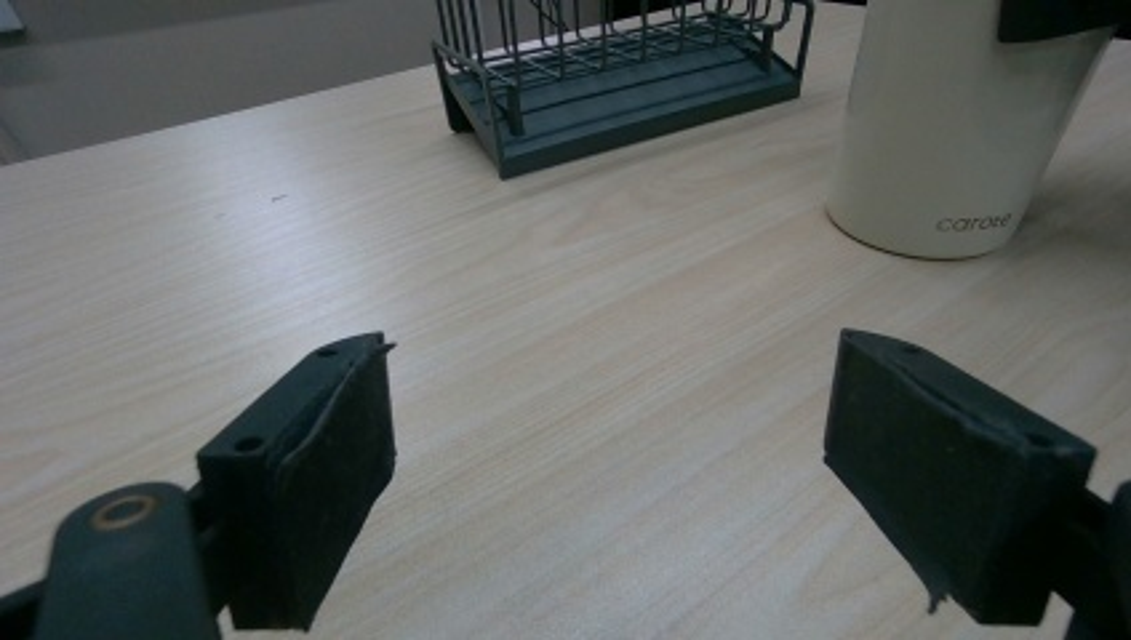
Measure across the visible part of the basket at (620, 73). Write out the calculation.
Real span ≈ 25.5 cm
Edges: (444, 89), (798, 89)
Apparent span = 798 - 444 = 354 px
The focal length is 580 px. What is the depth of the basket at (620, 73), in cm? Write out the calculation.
Depth = focal length × real span / apparent span = 580 × 25.5 / 354 = 41.8 cm
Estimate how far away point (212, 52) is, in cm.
137.1
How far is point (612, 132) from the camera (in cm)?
36.6
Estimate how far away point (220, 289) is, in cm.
27.4
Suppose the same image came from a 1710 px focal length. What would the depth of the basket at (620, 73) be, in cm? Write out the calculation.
Depth = focal length × real span / apparent span = 1710 × 25.5 / 354 = 123.2 cm
